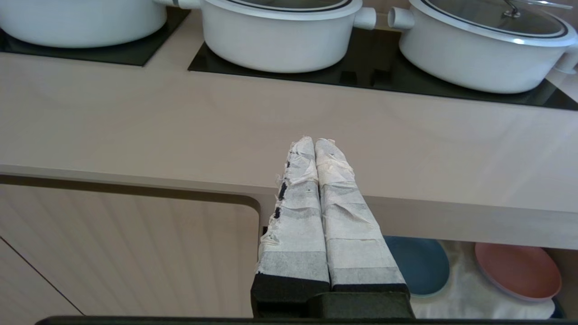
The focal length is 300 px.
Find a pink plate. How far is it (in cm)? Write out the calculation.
Position in the image: (517, 271)
Edge pixels: (480, 269), (561, 276)
Span in pixels = sqrt((561 - 480)**2 + (276 - 269)**2) = 81 px
True span ~ 19.5 cm
Depth = focal length * true span / span in pixels = 300 * 19.5 / 81 = 72.2 cm
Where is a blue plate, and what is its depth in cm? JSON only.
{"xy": [420, 264], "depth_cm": 77.6}
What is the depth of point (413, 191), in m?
0.385
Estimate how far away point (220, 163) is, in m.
0.383
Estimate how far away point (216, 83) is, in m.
0.528
